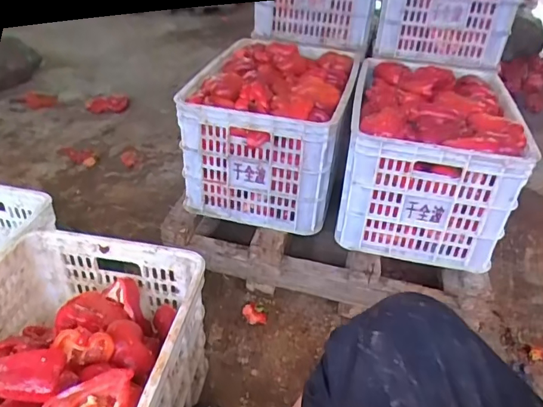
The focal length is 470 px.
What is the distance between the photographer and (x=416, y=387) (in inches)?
17.98

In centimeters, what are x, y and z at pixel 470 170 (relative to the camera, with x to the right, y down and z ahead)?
(37.9, -6.2, 88.6)

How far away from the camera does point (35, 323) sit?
0.906 m

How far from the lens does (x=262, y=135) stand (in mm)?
976

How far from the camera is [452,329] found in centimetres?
48.2

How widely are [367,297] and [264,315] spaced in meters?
0.238

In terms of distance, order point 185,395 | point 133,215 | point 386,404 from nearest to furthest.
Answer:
point 386,404, point 185,395, point 133,215

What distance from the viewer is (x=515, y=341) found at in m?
1.062

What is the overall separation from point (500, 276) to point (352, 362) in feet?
2.855

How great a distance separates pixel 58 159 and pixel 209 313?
0.855 meters

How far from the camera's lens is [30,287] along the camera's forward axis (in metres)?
0.879

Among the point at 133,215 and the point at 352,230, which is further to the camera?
the point at 133,215

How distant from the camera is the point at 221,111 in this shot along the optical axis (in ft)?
3.179

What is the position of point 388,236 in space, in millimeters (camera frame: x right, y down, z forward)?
(260, 73, 1032)

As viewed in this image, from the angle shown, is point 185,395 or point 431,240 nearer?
point 185,395

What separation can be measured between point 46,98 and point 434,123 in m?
1.702

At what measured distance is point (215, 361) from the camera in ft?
3.170

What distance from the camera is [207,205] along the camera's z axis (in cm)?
111.2

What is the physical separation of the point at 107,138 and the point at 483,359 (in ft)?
5.210

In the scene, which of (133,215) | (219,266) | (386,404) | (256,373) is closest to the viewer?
(386,404)

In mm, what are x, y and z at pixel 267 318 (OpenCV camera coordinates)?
(-10, 265, 1073)

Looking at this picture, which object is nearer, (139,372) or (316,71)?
(139,372)

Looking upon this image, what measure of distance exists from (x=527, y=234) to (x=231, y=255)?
94.6 centimetres
